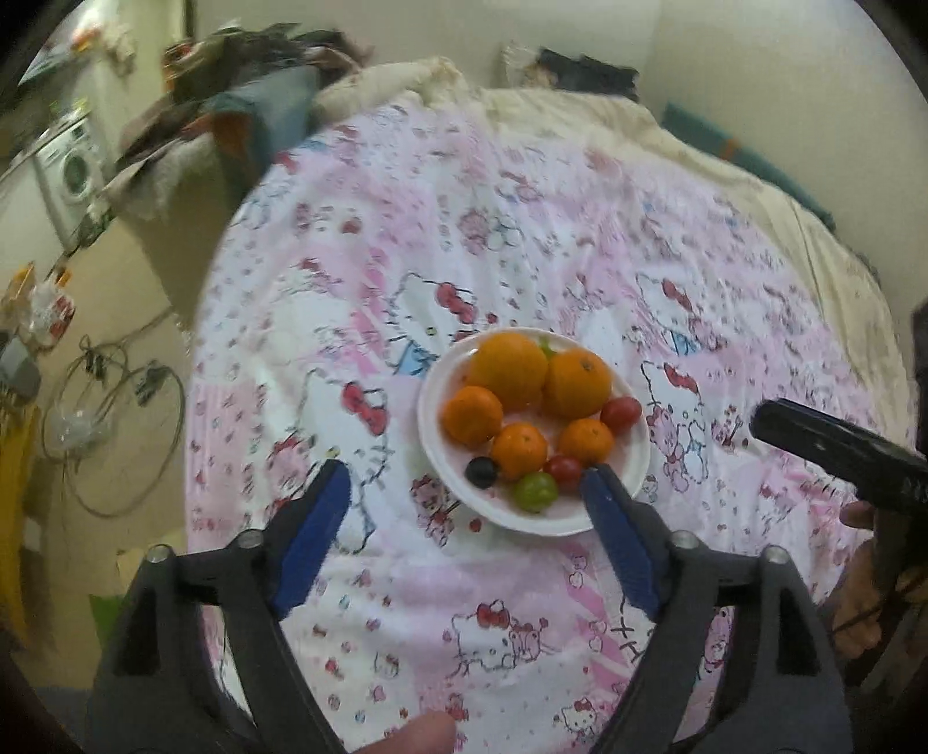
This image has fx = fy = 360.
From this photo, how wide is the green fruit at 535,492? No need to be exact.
3 cm.
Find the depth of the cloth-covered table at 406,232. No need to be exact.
41 cm.
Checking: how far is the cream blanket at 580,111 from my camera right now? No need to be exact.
97 cm.
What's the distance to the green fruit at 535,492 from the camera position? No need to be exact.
24 cm.
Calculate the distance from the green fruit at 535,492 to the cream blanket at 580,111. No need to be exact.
129 cm.
